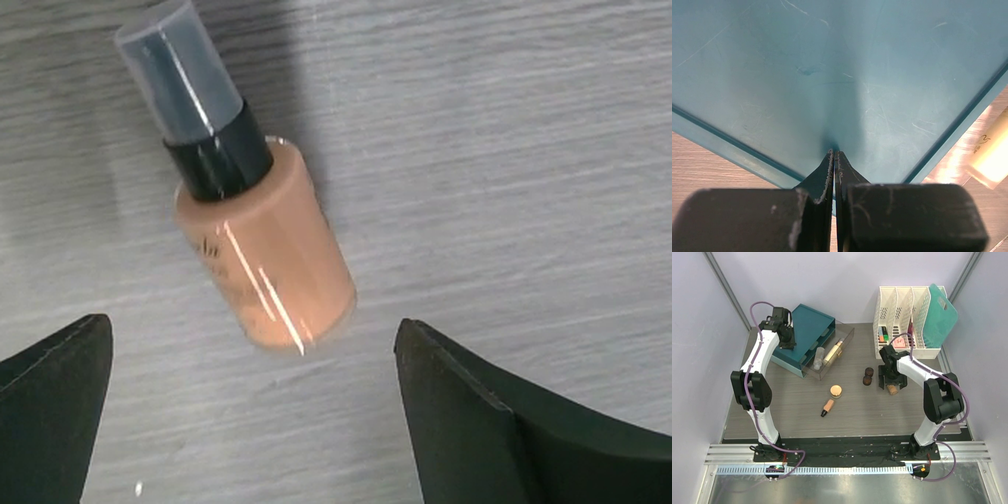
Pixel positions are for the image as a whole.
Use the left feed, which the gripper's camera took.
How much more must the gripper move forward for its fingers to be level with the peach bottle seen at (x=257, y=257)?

Roughly 1.1 centimetres ahead of the tips.

